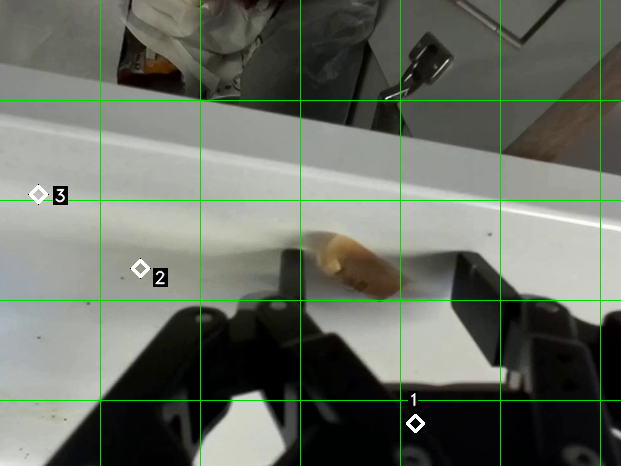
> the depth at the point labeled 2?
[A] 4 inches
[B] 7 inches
[B] 7 inches
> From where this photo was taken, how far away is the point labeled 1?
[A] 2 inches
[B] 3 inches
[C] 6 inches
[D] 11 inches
[B] 3 inches
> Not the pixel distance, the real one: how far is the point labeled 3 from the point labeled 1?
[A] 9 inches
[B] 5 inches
[B] 5 inches
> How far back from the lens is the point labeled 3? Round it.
6 inches
